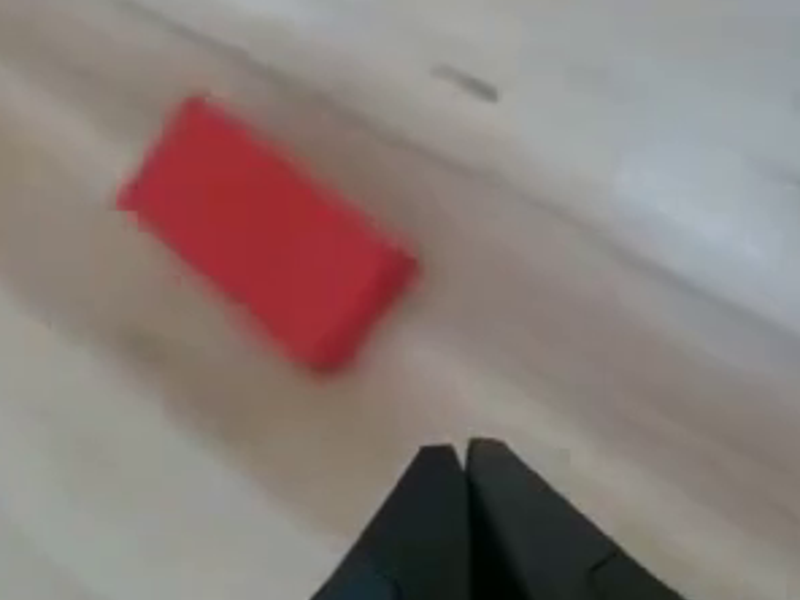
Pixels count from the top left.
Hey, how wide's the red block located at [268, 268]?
~30 mm.
